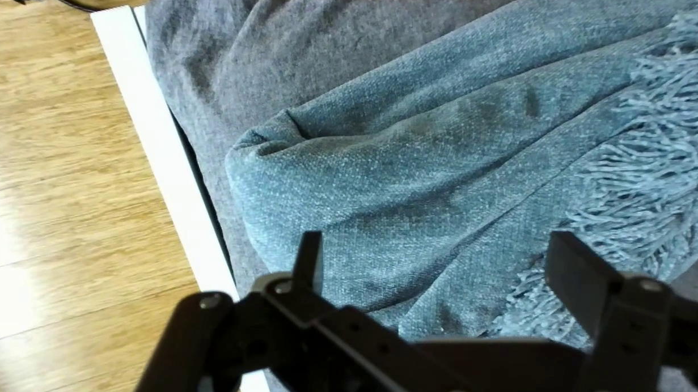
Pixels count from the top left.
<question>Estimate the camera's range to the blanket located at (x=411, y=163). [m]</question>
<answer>0.291 m.</answer>
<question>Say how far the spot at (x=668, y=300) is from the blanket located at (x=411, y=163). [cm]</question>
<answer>19.4 cm.</answer>
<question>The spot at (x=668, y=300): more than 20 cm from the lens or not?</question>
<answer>No.</answer>
